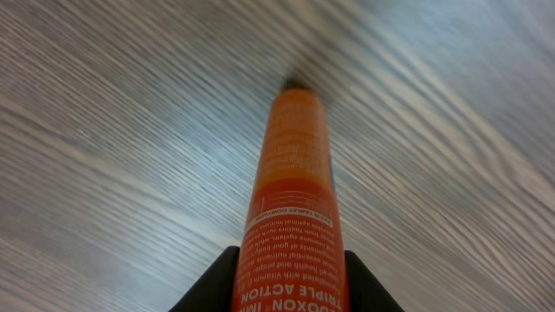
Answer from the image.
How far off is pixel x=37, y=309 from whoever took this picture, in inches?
~11.8in
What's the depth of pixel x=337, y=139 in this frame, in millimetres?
~177mm
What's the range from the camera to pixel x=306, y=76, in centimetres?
~16.1cm
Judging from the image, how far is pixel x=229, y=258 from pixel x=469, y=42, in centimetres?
~14.0cm
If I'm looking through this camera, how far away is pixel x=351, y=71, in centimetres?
~15.7cm
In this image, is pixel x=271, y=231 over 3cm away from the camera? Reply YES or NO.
YES
